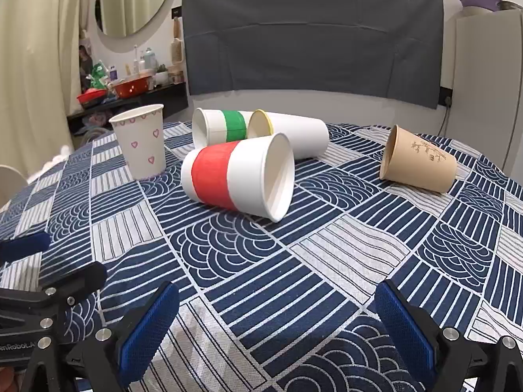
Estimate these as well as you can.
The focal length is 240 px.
Input: Would the red-banded white cup at (249, 175) have to move leftward in the image to sit directly above or below the heart-patterned paper cup at (137, 127)?
Output: yes
Input: If the photo is rotated 180 degrees, on which side of the heart-patterned paper cup at (137, 127) does the red-banded white cup at (249, 175) appear, right or left?
Output: left
